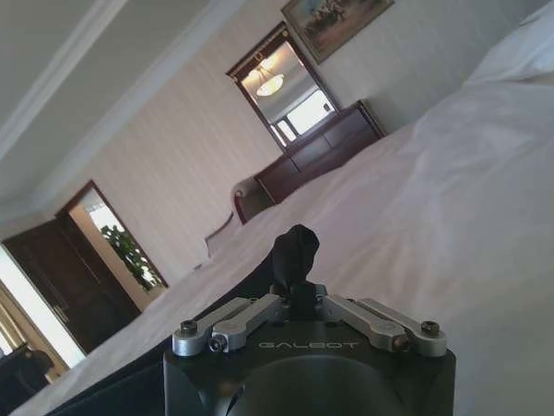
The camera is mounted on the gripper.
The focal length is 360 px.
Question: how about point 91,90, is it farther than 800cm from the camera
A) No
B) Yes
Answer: A)

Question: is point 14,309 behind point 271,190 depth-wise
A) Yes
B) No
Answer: A)

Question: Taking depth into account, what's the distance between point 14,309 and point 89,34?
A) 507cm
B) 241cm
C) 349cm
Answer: C)

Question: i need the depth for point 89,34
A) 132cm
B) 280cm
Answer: B)

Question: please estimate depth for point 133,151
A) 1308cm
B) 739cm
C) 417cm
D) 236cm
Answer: C)

